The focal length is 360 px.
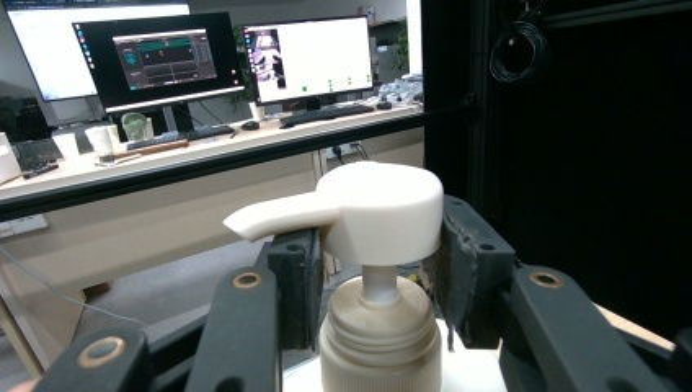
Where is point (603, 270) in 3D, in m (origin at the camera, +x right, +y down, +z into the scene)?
(0.825, 0.237, 1.126)

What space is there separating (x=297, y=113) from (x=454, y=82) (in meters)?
0.836

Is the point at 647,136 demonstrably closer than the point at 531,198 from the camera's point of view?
Yes

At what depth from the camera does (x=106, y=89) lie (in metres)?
1.471

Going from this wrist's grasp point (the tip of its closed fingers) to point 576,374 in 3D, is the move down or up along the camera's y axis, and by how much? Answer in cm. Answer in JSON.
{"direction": "down", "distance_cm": 1.8}

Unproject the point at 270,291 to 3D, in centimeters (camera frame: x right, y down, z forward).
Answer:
(-1.5, 1.8, 6.9)

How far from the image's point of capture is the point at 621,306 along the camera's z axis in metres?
1.116

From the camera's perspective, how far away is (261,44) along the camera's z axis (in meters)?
1.637

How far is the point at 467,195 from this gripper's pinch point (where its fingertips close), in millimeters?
1381

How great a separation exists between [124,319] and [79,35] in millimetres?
1243

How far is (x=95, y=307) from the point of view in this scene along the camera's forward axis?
5.726 ft

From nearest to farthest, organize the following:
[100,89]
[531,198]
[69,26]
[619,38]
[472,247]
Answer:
[472,247] < [619,38] < [531,198] < [100,89] < [69,26]

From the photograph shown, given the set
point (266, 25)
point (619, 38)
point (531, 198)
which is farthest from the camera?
point (266, 25)

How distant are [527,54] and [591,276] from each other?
0.752 meters

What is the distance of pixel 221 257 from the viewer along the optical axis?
2.102m

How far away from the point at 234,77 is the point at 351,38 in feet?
1.998

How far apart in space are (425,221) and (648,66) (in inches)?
45.11

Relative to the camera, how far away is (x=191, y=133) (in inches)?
64.80

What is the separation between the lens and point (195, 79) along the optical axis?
1.634 m

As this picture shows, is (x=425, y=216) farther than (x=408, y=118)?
No

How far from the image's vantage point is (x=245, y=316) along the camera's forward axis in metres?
0.062

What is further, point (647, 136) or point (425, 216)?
point (647, 136)

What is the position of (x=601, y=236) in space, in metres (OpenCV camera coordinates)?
(0.801, 0.124, 1.101)

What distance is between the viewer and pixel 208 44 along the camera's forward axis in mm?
1622

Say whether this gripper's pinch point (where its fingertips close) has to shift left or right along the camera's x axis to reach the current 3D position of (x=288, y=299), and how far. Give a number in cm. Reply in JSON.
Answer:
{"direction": "left", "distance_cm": 2.2}

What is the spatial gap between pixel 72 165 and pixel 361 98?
1.363 meters

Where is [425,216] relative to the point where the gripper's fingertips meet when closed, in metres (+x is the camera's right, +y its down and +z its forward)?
(0.009, -0.003, -0.031)
